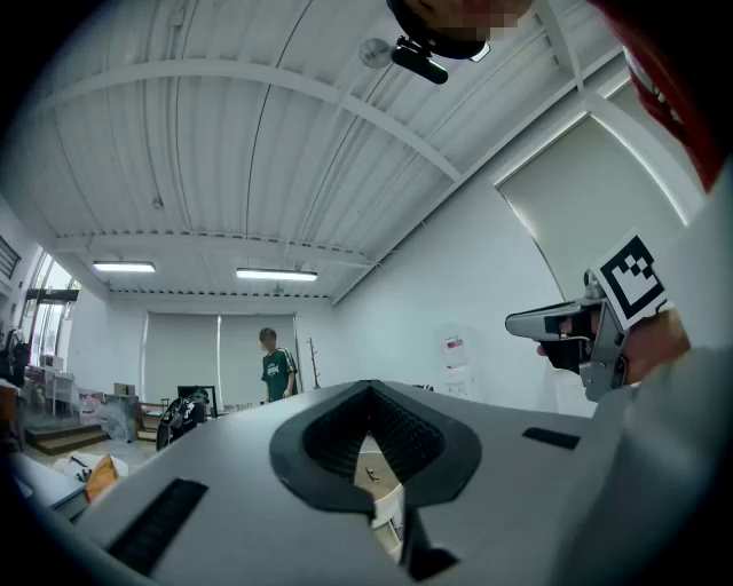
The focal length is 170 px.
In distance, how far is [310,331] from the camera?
383.8cm

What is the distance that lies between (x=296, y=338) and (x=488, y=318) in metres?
3.614

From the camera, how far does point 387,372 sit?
8.778ft

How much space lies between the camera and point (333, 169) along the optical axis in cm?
144.9

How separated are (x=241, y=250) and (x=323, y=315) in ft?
8.395

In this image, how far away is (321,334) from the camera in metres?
3.936

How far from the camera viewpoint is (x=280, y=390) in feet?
6.359

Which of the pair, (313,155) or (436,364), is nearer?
(313,155)

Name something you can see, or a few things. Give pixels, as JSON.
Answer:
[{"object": "table", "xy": [371, 465]}]

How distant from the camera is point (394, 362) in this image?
256.3 centimetres

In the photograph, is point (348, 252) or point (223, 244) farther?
point (348, 252)

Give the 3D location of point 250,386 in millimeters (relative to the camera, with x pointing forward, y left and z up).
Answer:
(2841, 2364, -1869)

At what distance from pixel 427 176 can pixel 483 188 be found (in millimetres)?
650

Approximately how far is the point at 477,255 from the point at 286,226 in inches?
88.21

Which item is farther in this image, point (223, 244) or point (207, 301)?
point (207, 301)

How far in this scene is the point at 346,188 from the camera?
1683 millimetres

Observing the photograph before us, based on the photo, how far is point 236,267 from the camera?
7.764 ft

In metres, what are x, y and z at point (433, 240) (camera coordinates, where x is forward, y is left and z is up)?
(2.109, -0.852, 0.687)
